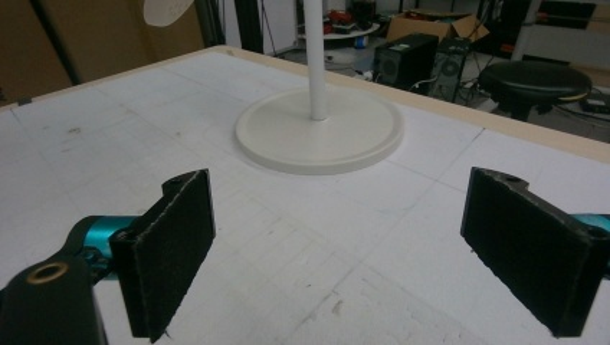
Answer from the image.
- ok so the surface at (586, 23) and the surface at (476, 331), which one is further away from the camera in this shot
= surface at (586, 23)
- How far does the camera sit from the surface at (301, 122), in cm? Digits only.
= 38.6
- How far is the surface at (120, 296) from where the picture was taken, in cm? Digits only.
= 21.9
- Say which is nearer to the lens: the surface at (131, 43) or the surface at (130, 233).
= surface at (130, 233)
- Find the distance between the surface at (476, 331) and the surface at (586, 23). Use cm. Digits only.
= 207.5
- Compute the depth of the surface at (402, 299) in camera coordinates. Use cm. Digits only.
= 20.5
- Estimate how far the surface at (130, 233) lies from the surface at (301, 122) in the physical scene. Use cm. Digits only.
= 33.1
